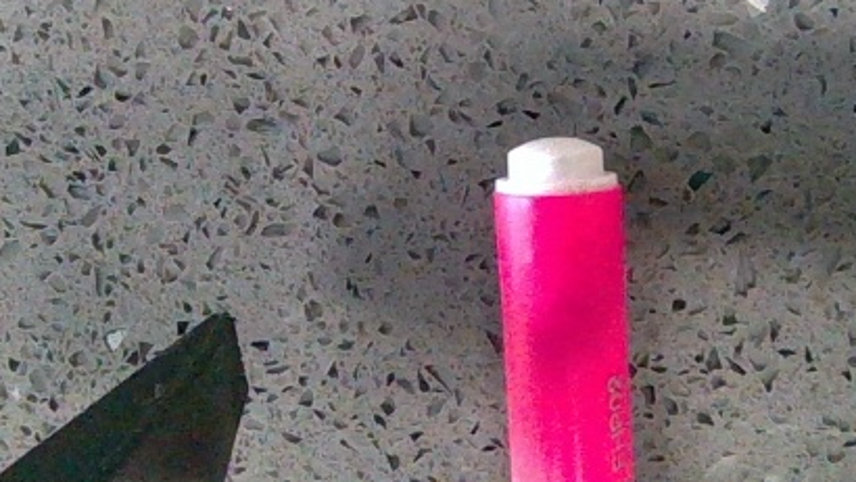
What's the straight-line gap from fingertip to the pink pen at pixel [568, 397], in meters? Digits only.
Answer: 0.006
